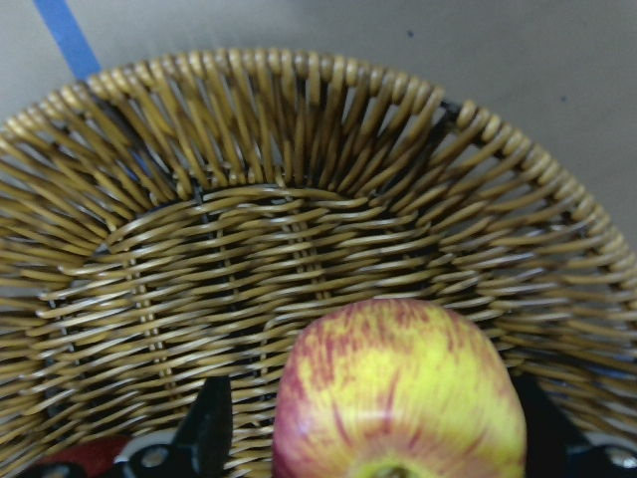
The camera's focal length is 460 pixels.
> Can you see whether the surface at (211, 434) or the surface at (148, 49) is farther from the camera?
surface at (148, 49)
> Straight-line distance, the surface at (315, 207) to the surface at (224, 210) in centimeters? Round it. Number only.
3
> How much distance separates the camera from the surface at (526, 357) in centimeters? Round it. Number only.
16
